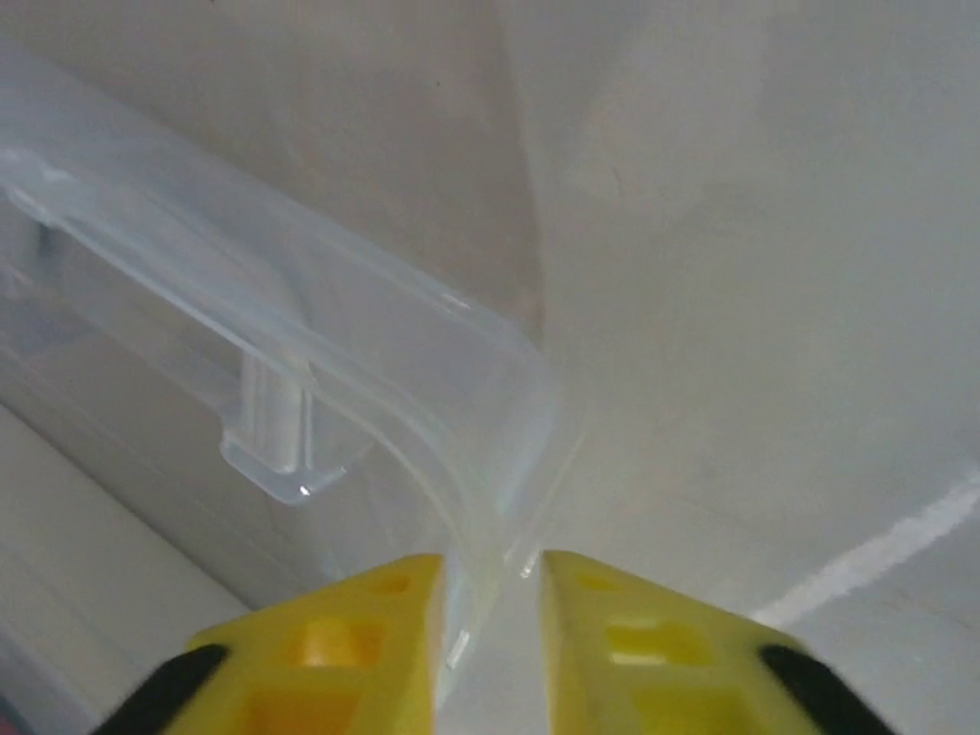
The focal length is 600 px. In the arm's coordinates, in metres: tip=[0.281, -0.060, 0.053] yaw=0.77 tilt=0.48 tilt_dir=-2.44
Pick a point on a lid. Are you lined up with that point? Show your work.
Lid: at (307, 307)
Where the gripper would land: (584, 455)
Gap right in the image ~ -0.071 m
Gap up in the image ~ 0.022 m
Image right, in the arm's axes = (cos(yaw), sin(yaw)) = (cos(0.77), sin(0.77)) = (0.718, 0.696)
Image up, in the arm's axes = (-sin(yaw), cos(yaw)) = (-0.696, 0.718)
Move = gap right * image right + gap up * image up = -0.071 * (0.718, 0.696) + 0.022 * (-0.696, 0.718) = (-0.066, -0.034) m
Goal = tip + move = (0.281, -0.060) + (-0.066, -0.034) = (0.215, -0.094) m
Length of the move = sqrt((-0.066)**2 + (-0.034)**2) = 0.074 m
Lined up (within 0.02 m)? 0.074 >= 0.02, so no
